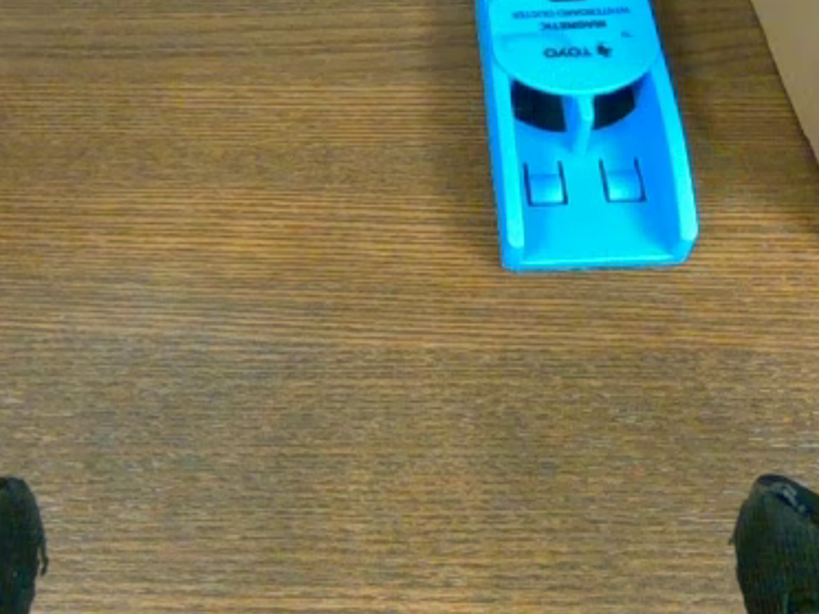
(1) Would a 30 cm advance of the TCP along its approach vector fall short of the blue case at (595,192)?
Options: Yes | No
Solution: No
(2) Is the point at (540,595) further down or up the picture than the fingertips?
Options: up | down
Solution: down
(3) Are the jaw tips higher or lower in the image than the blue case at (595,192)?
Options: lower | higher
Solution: lower
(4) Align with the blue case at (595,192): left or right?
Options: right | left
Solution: right
